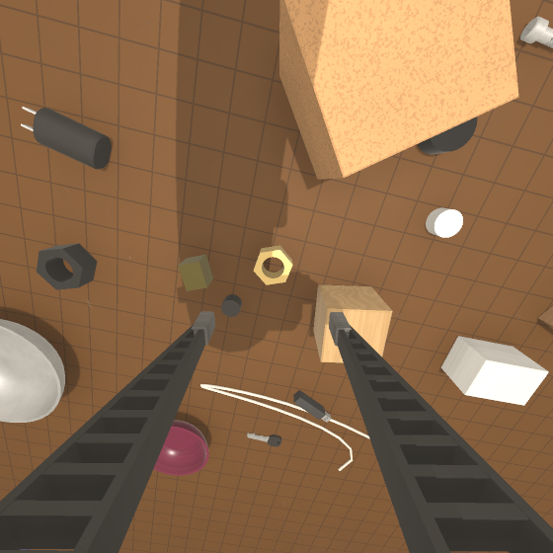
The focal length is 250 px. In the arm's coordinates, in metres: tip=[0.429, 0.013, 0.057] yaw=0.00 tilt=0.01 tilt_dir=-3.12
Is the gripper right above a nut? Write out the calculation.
Nut: pixel (270, 275)
Spot straight below the gripper: (274, 266)
Gap right in the picture ≈ -0.005 m
Gap up in the picture ≈ -0.005 m
Picture right, in the arm's axes = (cos(yaw), sin(yaw)) = (cos(0.00), sin(0.00)) = (1.000, 0.000)
Picture up, in the arm's axes = (-sin(yaw), cos(yaw)) = (0.000, 1.000)
Move = gap right × picture right + gap up × picture up = -0.005 × (1.000, 0.000) + (-0.005) × (0.000, 1.000) = (-0.005, -0.005) m
Target = tip + move = (0.429, 0.013) + (-0.005, -0.005) = (0.424, 0.008) m
Distance to move = √((-0.005)² + (-0.005)²) = 0.007 m
Lined up (within 0.02 m)? 0.007 < 0.02, so yes
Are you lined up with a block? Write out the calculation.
Block: pixel (196, 273)
Spot straight below the gripper: (274, 266)
Gap right in the picture ≈ -0.071 m
Gap up in the picture ≈ 0.001 m
Picture right, in the arm's axes = (cos(yaw), sin(yaw)) = (cos(0.00), sin(0.00)) = (1.000, 0.000)
Picture up, in the arm's axes = (-sin(yaw), cos(yaw)) = (0.000, 1.000)
Move = gap right × picture right + gap up × picture up = -0.071 × (1.000, 0.000) + 0.001 × (0.000, 1.000) = (-0.071, 0.001) m
Target = tip + move = (0.429, 0.013) + (-0.071, 0.001) = (0.358, 0.014) m
Distance to move = √((-0.071)² + 0.001²) = 0.071 m
Lined up (within 0.02 m)? 0.071 ≥ 0.02, so no
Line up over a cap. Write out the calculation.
Cap: pixel (231, 305)
Spot straight below the gripper: (274, 266)
Gap right in the picture ≈ -0.043 m
Gap up in the picture ≈ -0.036 m
Picture right, in the arm's axes = (cos(yaw), sin(yaw)) = (cos(0.00), sin(0.00)) = (1.000, 0.000)
Picture up, in the arm's axes = (-sin(yaw), cos(yaw)) = (0.000, 1.000)
Move = gap right × picture right + gap up × picture up = -0.043 × (1.000, 0.000) + (-0.036) × (0.000, 1.000) = (-0.043, -0.036) m
Target = tip + move = (0.429, 0.013) + (-0.043, -0.036) = (0.386, -0.023) m
Distance to move = √((-0.043)² + (-0.036)²) = 0.056 m
Already lined up (within 0.02 m)? 0.056 ≥ 0.02, so no
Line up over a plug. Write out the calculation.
Plug: pixel (311, 406)
Spot straight below the gripper: (274, 266)
Gap right in the picture ≈ 0.044 m
Gap up in the picture ≈ -0.169 m
Picture right, in the arm's axes = (cos(yaw), sin(yaw)) = (cos(0.00), sin(0.00)) = (1.000, 0.000)
Picture up, in the arm's axes = (-sin(yaw), cos(yaw)) = (0.000, 1.000)
Move = gap right × picture right + gap up × picture up = 0.044 × (1.000, 0.000) + (-0.169) × (0.000, 1.000) = (0.044, -0.169) m
Target = tip + move = (0.429, 0.013) + (0.044, -0.169) = (0.473, -0.156) m
Distance to move = √(0.044² + (-0.169)²) = 0.175 m
Already lined up (within 0.02 m)? 0.175 ≥ 0.02, so no
